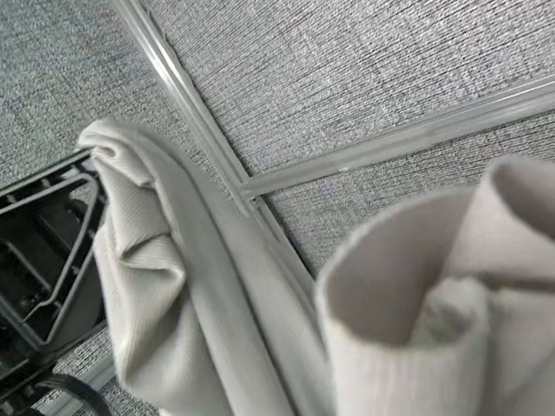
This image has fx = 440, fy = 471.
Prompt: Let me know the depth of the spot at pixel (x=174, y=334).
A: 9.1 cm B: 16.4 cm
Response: B

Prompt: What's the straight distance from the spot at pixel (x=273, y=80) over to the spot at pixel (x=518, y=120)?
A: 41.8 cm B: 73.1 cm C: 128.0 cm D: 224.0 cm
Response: A

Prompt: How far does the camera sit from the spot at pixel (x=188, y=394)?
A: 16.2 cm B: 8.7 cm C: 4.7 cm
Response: A

